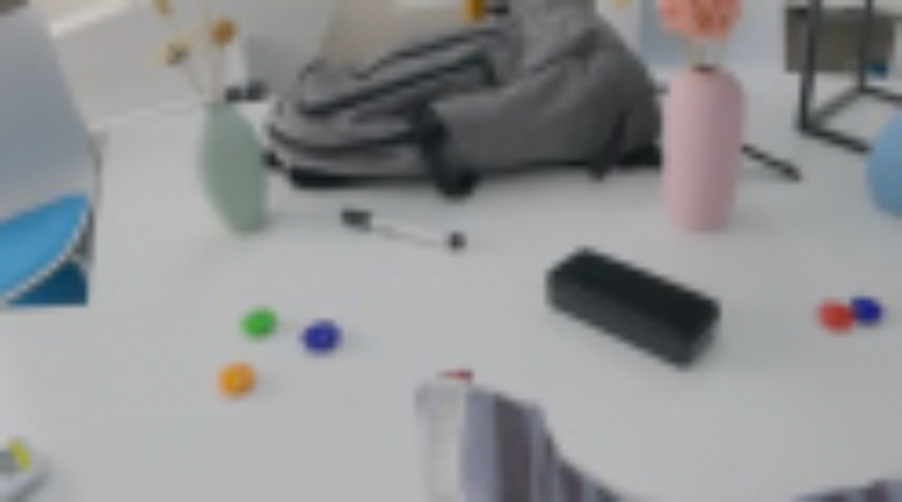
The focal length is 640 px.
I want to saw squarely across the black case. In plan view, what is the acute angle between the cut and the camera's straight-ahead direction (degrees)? 46 deg
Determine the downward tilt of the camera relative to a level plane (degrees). 30 deg
